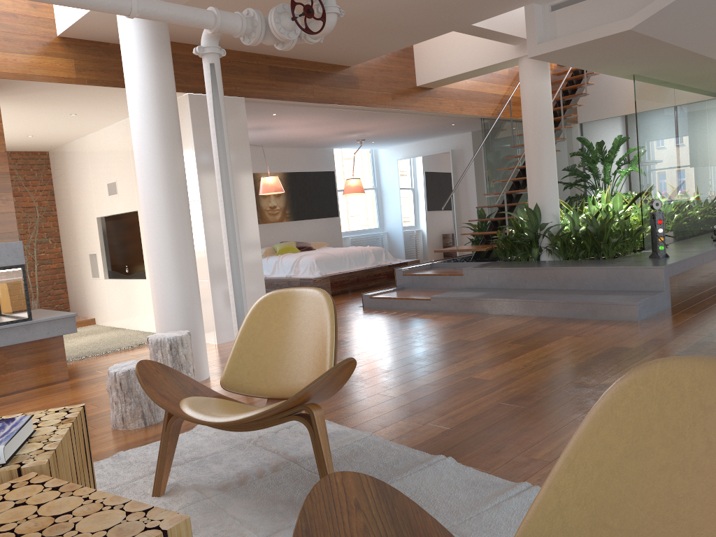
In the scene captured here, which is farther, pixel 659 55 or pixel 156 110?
pixel 659 55

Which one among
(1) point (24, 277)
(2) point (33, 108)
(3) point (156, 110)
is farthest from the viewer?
(2) point (33, 108)

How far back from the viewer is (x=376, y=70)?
23.6ft

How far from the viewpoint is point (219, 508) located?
2307 mm

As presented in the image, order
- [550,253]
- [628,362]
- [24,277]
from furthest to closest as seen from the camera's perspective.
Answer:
[550,253], [24,277], [628,362]

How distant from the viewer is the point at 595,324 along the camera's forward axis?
4.99 meters

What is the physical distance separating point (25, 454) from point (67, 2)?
7.70 feet

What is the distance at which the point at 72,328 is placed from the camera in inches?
188

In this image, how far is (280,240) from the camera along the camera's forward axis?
10687mm

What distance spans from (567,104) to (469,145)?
2157 millimetres

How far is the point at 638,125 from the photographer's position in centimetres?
667

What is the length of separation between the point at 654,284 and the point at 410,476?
383 centimetres

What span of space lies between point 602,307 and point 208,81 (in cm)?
353

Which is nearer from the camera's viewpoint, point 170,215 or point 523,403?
point 523,403

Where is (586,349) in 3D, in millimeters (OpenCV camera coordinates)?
(1544, 549, 4182)

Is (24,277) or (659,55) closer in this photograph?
(24,277)

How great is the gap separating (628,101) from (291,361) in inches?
363

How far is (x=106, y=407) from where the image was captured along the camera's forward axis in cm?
391

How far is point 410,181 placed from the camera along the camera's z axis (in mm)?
12012

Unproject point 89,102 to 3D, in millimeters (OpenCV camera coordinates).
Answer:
(-2377, -1468, 5481)

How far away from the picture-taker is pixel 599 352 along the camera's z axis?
4.10 metres

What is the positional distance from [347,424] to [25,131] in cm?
532

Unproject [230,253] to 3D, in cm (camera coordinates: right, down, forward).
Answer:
(-82, -10, 397)
